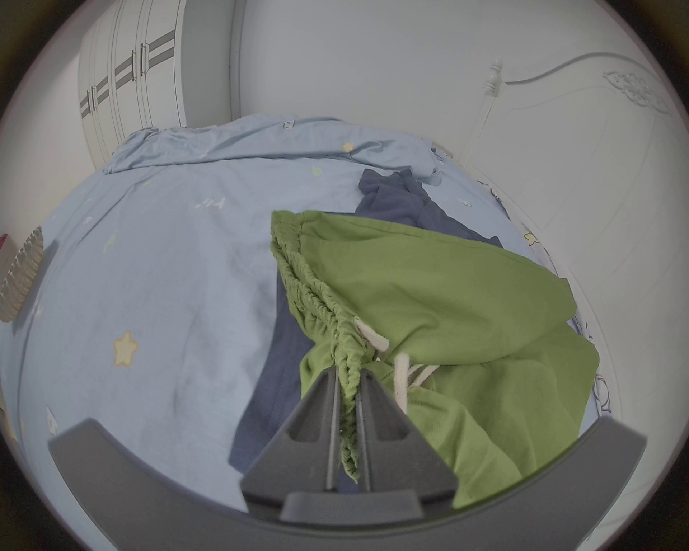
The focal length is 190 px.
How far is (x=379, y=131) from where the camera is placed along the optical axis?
46.1 centimetres

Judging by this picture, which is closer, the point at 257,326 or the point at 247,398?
the point at 247,398

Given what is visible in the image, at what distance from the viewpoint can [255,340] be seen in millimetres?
143

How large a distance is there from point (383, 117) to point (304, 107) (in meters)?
0.557

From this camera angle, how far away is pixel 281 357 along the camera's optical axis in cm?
13.4

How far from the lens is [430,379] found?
12.1 centimetres

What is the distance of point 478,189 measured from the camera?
0.495 metres

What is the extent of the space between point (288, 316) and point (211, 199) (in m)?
0.261

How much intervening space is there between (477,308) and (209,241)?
304 millimetres

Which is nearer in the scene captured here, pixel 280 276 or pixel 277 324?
pixel 277 324

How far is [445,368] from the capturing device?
12.8 centimetres

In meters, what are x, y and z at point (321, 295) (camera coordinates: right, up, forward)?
(-0.015, -0.013, 0.118)

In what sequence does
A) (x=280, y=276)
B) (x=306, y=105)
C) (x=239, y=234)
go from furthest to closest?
1. (x=306, y=105)
2. (x=239, y=234)
3. (x=280, y=276)

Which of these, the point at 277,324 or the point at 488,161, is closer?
the point at 277,324

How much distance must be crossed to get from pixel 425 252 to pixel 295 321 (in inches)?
5.84

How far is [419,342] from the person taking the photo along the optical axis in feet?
0.416

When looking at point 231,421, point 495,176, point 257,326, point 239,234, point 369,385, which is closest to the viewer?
point 369,385

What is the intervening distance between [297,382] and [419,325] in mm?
100

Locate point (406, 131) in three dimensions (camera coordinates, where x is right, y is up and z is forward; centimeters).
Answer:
(44.1, 101.7, 107.3)

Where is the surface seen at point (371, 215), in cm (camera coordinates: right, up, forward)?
(3.7, 8.3, 24.9)

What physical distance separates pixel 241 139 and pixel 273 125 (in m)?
0.109

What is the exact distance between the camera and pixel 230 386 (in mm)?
116

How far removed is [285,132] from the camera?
1.353 ft
